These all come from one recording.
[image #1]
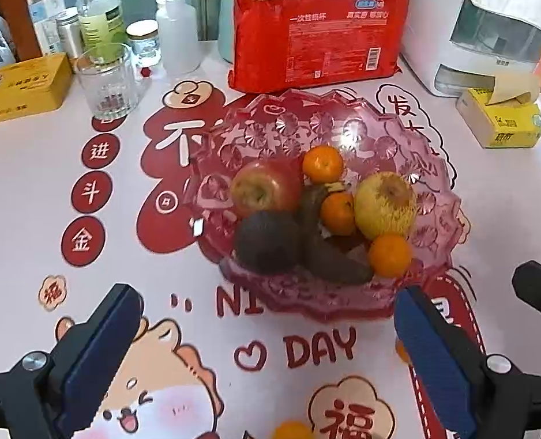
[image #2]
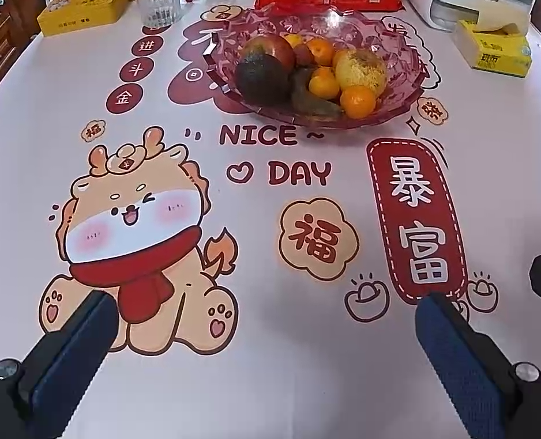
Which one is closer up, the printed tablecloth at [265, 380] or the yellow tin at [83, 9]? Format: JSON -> {"estimate": "printed tablecloth"}
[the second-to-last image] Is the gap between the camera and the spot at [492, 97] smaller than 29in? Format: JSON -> {"estimate": true}
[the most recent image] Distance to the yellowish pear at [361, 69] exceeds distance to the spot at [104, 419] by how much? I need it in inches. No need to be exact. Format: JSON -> {"estimate_in": 5}
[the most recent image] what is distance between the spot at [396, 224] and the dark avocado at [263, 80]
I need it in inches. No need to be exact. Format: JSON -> {"estimate_in": 8}
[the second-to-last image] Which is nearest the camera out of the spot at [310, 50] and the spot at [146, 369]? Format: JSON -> {"estimate": "spot at [146, 369]"}
